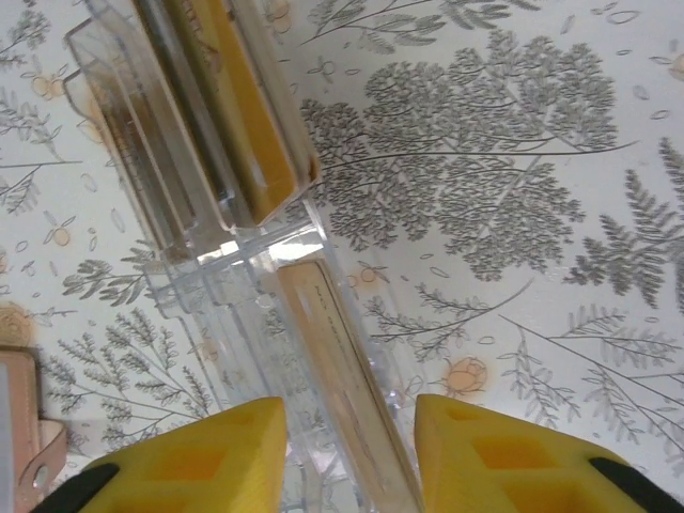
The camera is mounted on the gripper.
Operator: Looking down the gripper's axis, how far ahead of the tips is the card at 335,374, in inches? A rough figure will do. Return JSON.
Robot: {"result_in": 4}
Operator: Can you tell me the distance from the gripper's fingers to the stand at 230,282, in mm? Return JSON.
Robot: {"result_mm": 133}
